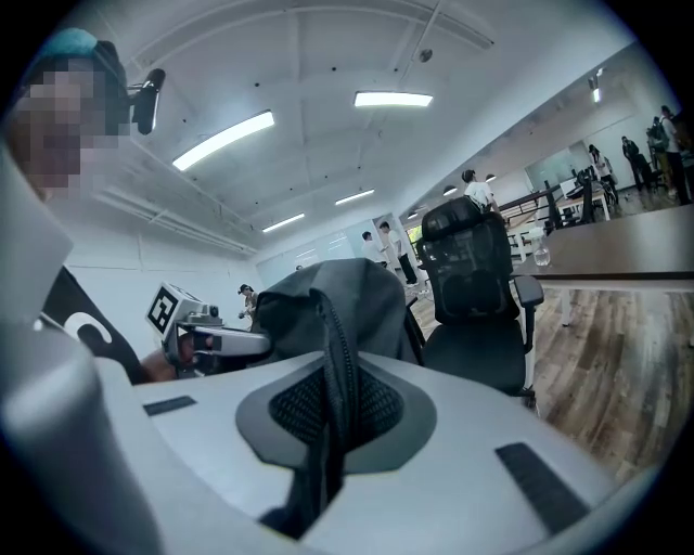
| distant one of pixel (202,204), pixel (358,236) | Pixel (358,236). |
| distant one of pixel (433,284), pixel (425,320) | Pixel (425,320). |
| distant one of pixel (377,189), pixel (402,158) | Pixel (377,189). |
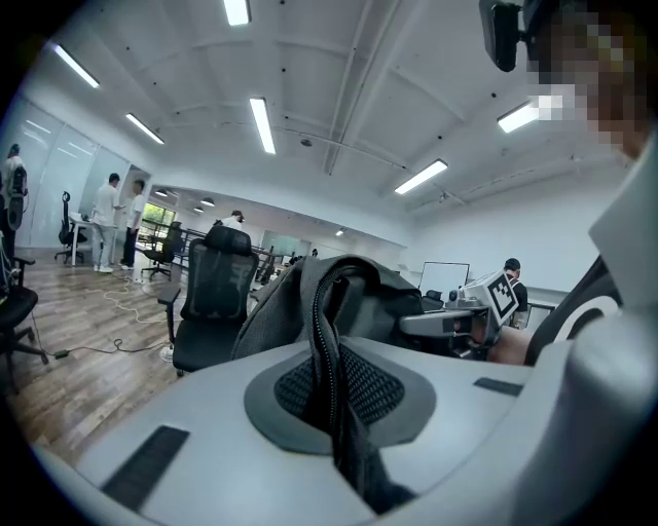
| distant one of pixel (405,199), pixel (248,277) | Pixel (405,199). |
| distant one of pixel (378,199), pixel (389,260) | Pixel (389,260). |
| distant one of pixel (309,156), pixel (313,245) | Pixel (313,245). |
